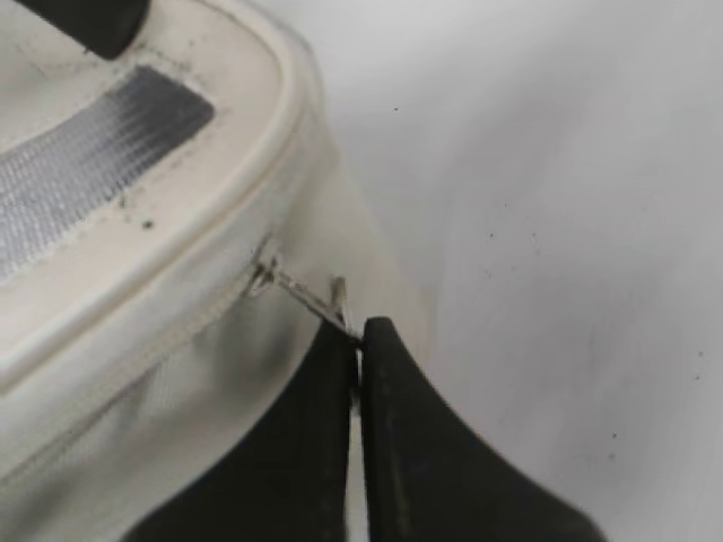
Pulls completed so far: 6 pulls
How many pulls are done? 6 pulls have been completed so far.
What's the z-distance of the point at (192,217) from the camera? about 77 mm
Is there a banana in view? No, there isn't.
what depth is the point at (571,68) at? about 245 mm
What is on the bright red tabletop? The surface is whitish-grey, not red; a cream-coloured item is on it.
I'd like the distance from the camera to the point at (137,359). about 78 mm
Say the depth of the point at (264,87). about 88 mm
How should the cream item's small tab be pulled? Grip it firmly and pull gently along the seam.
